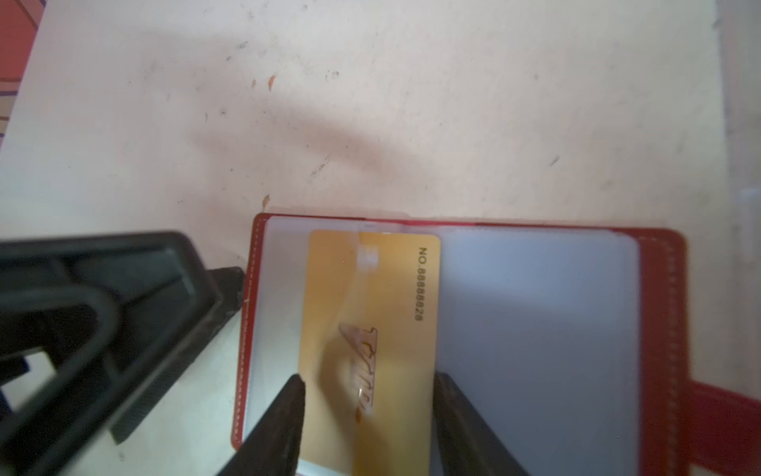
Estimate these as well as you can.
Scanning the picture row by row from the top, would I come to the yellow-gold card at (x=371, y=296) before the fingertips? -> yes
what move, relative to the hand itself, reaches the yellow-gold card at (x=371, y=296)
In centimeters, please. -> 0.3 right, 2.3 up, 1.9 forward
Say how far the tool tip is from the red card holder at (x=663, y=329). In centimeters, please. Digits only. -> 9.6
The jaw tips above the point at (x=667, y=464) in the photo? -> yes
